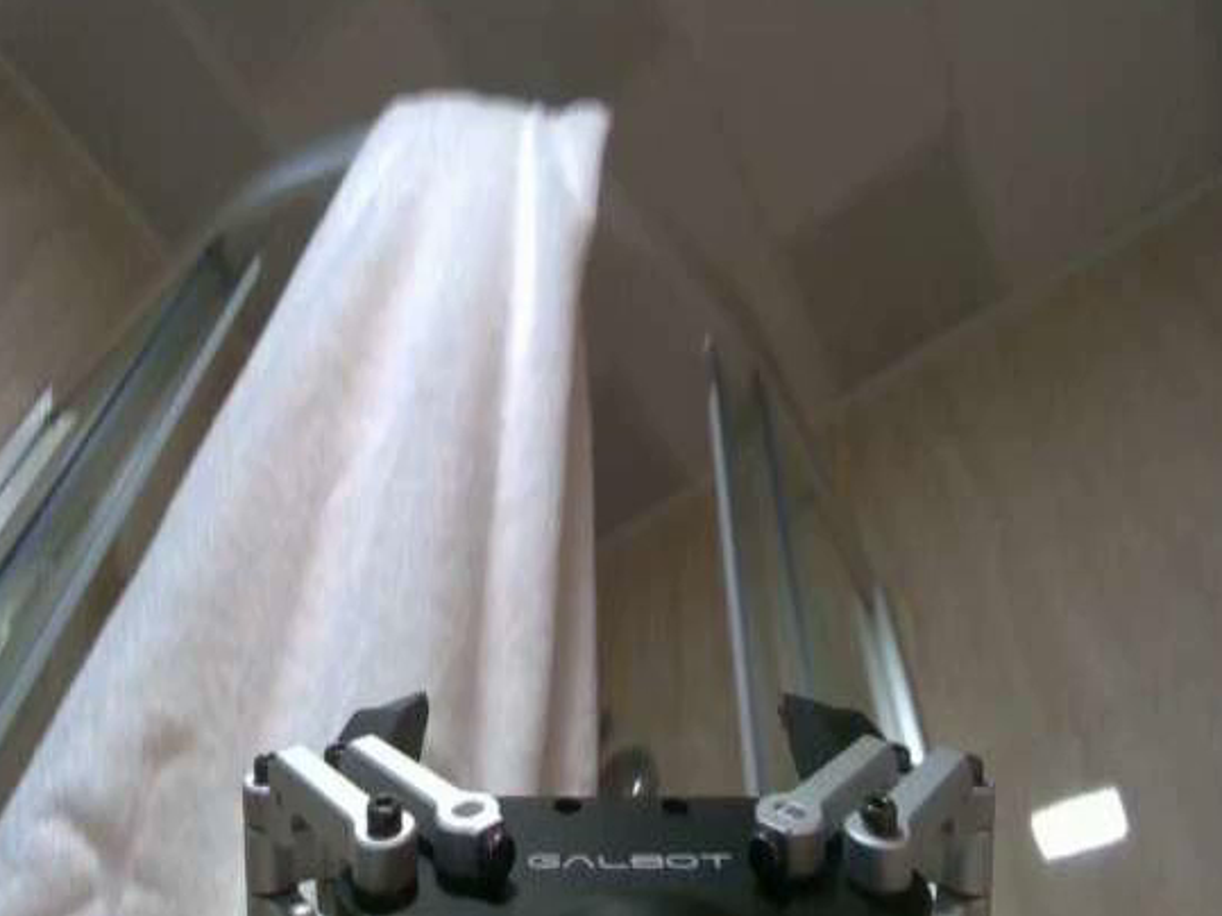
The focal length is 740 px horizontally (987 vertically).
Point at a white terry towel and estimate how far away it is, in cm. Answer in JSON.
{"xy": [375, 538], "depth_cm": 36.9}
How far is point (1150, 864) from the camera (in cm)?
76.2
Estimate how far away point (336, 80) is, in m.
1.11
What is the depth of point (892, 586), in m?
1.10
